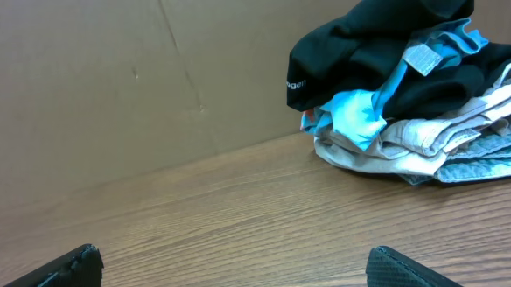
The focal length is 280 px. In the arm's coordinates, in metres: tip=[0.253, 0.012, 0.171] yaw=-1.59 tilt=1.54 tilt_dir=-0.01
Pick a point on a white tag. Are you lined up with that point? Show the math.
White tag: at (423, 59)
Going straight down, the gripper lands: below the picture
Offset right in the picture: about 0.229 m
Offset up in the picture: about 0.297 m
Picture right, in the arm's axes = (cos(yaw), sin(yaw)) = (cos(-1.59), sin(-1.59)) = (-0.019, -1.000)
Picture up, in the arm's axes = (-sin(yaw), cos(yaw)) = (1.000, -0.019)
Move = offset right * picture right + offset up * picture up = 0.229 * (-0.019, -1.000) + 0.297 * (1.000, -0.019) = (0.293, -0.235) m
Goal = tip + move = (0.253, 0.012) + (0.293, -0.235) = (0.546, -0.223) m
Distance to move = sqrt(0.293^2 + (-0.235)^2) = 0.376 m
Lined up (within 0.02 m)? 0.376 >= 0.02, so no
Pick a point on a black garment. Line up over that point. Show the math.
Black garment: at (344, 58)
Going straight down, the gripper lands: below the picture
Offset right in the picture: about 0.137 m
Offset up in the picture: about 0.304 m
Picture right, in the arm's axes = (cos(yaw), sin(yaw)) = (cos(-1.59), sin(-1.59)) = (-0.019, -1.000)
Picture up, in the arm's axes = (-sin(yaw), cos(yaw)) = (1.000, -0.019)
Move = offset right * picture right + offset up * picture up = 0.137 * (-0.019, -1.000) + 0.304 * (1.000, -0.019) = (0.301, -0.143) m
Goal = tip + move = (0.253, 0.012) + (0.301, -0.143) = (0.554, -0.131) m
Distance to move = sqrt(0.301^2 + (-0.143)^2) = 0.333 m
Lined up already (within 0.02 m)? 0.333 >= 0.02, so no
